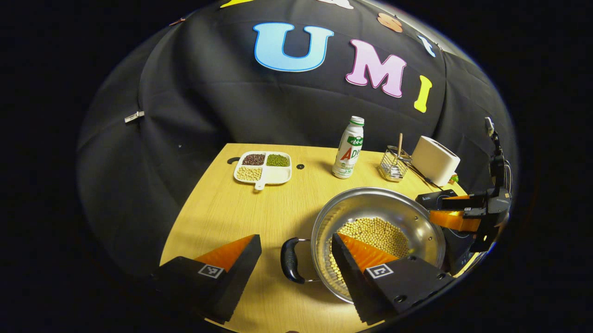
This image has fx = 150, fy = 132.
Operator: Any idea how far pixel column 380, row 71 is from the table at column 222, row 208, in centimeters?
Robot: ~85.7 cm
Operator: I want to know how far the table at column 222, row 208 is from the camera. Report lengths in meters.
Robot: ~0.288 m
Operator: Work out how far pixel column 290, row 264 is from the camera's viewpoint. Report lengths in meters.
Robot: ~0.142 m
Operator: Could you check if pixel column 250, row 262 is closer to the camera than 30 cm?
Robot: yes
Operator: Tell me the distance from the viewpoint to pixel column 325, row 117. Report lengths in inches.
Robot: ~23.2 in
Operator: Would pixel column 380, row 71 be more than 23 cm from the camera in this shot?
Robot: yes
